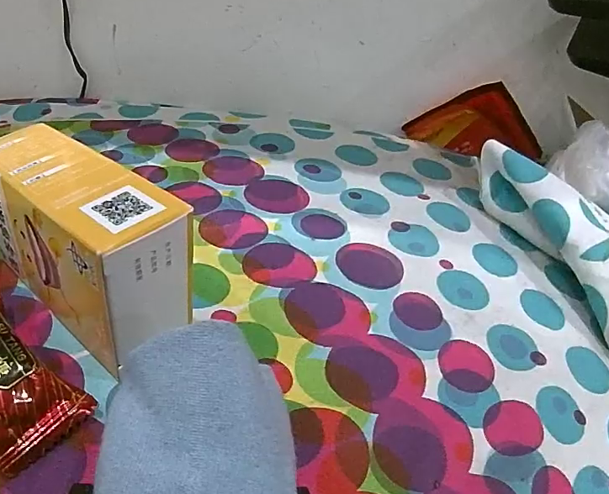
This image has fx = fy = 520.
**Question:** Is the surface at [50, 477] more remote from the camera than the surface at [593, 199]? Format: JSON
**Answer:** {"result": false}

**Question:** How far away does the surface at [330, 421] sit from the point where this was shot? (in mm) Format: JSON
**Answer:** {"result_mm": 129}

**Question:** the surface at [535, 114] vs the surface at [410, 338], which is further away
Format: JSON
**Answer:** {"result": "surface at [535, 114]"}

**Question:** How far does the camera sit from the surface at [176, 181]? (in mm) Format: JSON
**Answer:** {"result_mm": 209}

**Question:** Find the distance between the surface at [312, 28] and the camera. (in mm) Format: JSON
**Answer:** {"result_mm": 232}

**Question:** Q: distance between the surface at [330, 421] and the surface at [410, 338]? (in mm) Format: JSON
**Answer:** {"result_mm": 44}

